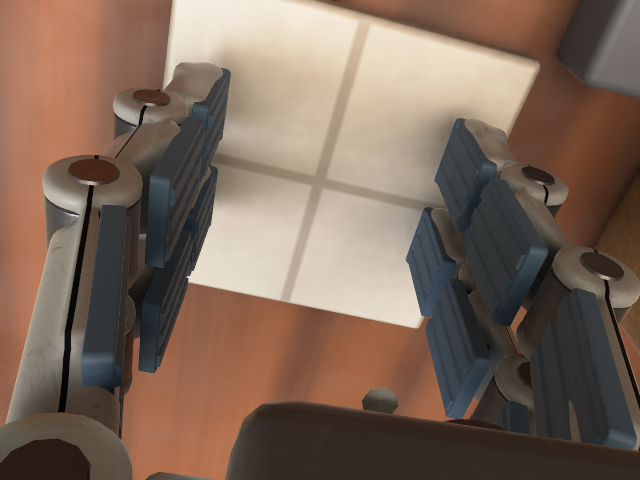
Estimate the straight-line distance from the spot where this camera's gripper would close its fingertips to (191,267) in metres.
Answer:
0.04

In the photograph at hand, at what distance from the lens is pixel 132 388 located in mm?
241

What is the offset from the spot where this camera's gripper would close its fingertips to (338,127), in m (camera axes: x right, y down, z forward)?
(0.004, -0.024, 0.019)

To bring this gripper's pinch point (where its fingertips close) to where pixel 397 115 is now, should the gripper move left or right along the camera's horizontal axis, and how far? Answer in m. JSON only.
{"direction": "right", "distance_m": 0.020}

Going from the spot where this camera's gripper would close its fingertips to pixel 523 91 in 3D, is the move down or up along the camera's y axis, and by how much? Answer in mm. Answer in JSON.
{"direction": "up", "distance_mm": 33}

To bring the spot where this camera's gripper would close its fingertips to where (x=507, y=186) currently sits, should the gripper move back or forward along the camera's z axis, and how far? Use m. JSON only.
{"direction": "back", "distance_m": 0.024}

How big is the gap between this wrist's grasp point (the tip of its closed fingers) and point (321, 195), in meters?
0.03

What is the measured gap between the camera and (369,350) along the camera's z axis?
22.8 centimetres

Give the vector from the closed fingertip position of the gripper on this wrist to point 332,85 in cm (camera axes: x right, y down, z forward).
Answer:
(0.2, -3.4, 1.3)

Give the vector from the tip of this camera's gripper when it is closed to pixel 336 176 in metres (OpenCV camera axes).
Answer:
(0.003, -0.011, 0.028)

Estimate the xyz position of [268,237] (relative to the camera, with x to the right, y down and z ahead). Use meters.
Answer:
(-0.017, -0.001, 0.190)

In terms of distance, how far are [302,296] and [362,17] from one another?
0.09m

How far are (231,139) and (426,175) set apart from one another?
59 mm

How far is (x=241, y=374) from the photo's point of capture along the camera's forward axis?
23.6 cm

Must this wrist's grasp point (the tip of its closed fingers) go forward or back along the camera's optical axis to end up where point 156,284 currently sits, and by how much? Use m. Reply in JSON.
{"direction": "back", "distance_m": 0.032}

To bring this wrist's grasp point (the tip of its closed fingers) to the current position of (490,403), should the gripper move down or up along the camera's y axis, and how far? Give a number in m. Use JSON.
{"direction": "down", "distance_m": 0.042}

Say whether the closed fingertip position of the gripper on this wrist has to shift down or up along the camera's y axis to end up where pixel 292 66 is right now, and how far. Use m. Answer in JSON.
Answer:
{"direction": "up", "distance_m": 0.039}

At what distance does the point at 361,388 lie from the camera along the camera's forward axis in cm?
24.0

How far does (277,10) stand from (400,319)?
0.367 ft

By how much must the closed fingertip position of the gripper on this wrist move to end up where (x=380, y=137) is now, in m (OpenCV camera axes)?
(0.016, -0.021, 0.021)
